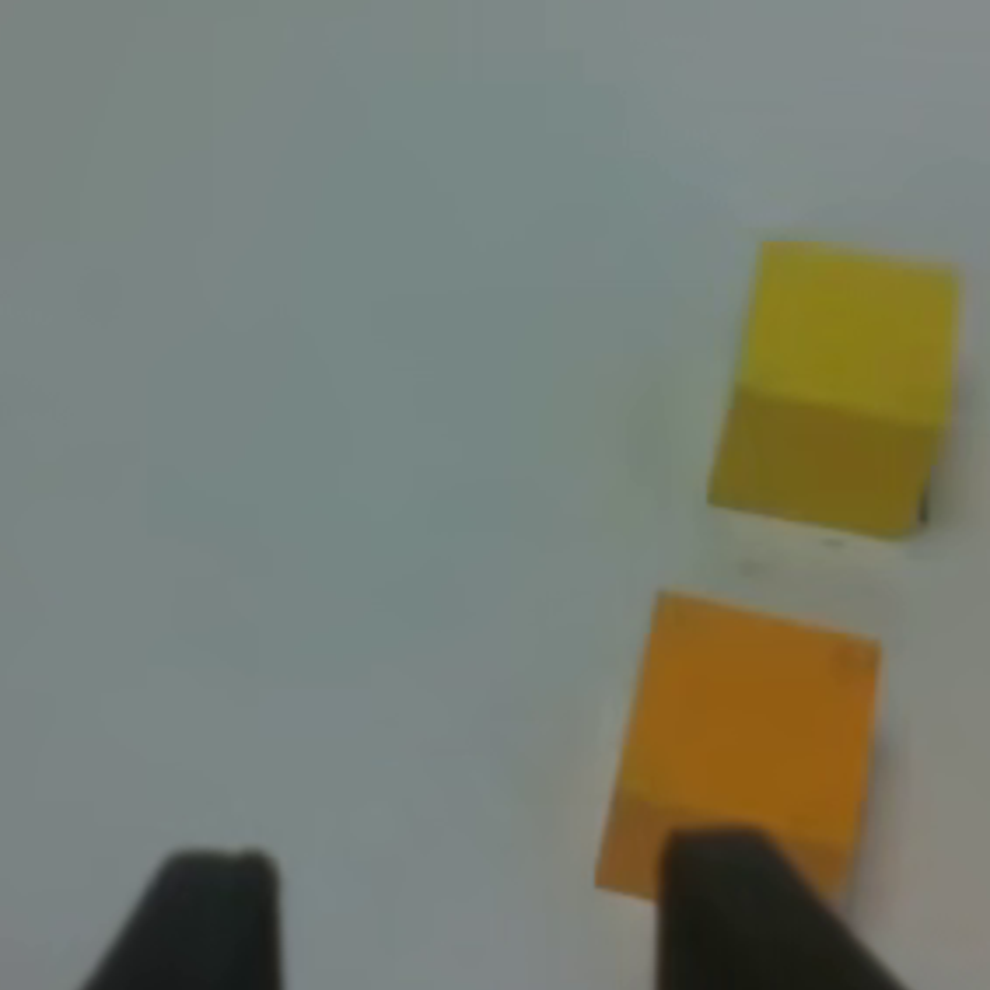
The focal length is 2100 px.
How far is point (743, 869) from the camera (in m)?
0.11
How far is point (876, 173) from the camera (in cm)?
49.8
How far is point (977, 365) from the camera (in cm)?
46.0
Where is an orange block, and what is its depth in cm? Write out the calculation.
Location: (757, 708)
Endpoints: (629, 739), (865, 790)
Size in the image = √((865 - 629)² + (790 - 739)²) = 241 px
Real size ≈ 4.0 cm
Depth = focal length · real size / size in the image = 2100 · 4.0 / 241 = 34.9 cm
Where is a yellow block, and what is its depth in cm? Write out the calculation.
Location: (841, 407)
Endpoints: (815, 524), (868, 256)
Size in the image = √((868 - 815)² + (524 - 256)²) = 273 px
Real size ≈ 5.5 cm
Depth = focal length · real size / size in the image = 2100 · 5.5 / 273 = 42.3 cm
